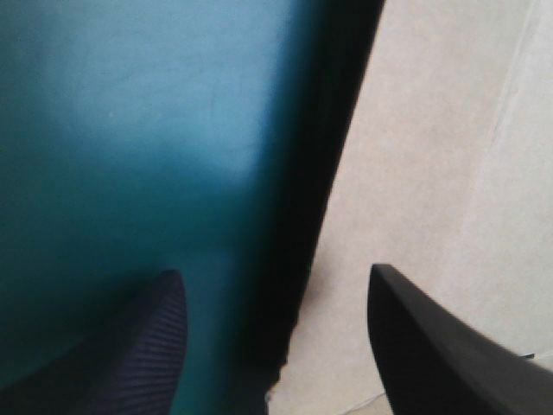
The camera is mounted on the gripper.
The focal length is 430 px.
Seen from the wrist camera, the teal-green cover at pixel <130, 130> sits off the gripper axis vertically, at 4.7 cm up.
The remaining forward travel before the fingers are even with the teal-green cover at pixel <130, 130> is 0.7 cm.
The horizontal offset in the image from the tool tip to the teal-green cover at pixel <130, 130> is 3.8 cm to the left.
